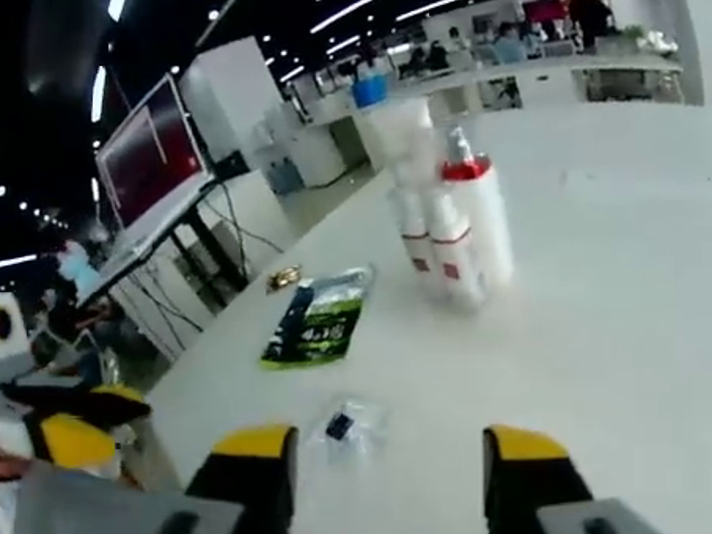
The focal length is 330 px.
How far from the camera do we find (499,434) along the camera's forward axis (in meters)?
0.102

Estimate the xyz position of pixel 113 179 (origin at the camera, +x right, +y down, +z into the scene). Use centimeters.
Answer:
(-60.7, -22.2, 63.6)

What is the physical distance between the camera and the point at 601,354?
188 mm

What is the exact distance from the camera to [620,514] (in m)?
0.044

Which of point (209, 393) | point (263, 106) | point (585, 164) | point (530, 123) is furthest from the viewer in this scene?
point (263, 106)

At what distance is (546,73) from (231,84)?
3.891 metres

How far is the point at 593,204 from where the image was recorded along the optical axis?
0.330 metres

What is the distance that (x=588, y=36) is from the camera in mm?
2325

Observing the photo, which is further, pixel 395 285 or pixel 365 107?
pixel 365 107

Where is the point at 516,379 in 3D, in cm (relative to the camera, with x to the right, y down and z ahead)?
(11.7, 8.2, 21.1)

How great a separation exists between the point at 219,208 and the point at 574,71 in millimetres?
2434

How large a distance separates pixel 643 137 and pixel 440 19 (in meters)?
5.427

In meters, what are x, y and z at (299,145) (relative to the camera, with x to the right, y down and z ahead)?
(-0.685, -1.439, 3.676)

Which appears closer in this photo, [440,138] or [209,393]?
[440,138]

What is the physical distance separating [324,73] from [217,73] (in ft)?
6.513

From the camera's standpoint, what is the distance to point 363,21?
14.560 ft

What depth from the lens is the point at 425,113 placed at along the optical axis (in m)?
0.240

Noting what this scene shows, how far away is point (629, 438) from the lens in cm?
12.9

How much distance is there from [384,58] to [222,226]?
443.8 cm

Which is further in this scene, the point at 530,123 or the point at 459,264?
the point at 530,123

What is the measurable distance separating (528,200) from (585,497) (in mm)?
413

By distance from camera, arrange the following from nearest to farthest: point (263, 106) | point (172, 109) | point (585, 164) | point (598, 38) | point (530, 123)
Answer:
point (585, 164), point (172, 109), point (530, 123), point (598, 38), point (263, 106)

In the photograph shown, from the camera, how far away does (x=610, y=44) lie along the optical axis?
1787 millimetres
